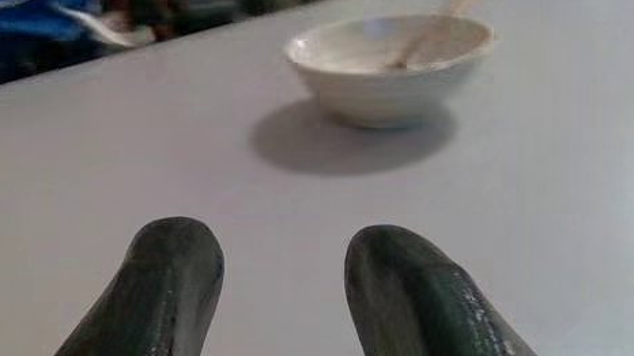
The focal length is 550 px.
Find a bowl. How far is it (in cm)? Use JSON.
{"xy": [343, 60], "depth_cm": 49.1}
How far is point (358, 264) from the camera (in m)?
0.10
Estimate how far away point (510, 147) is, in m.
0.39
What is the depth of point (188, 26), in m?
0.86
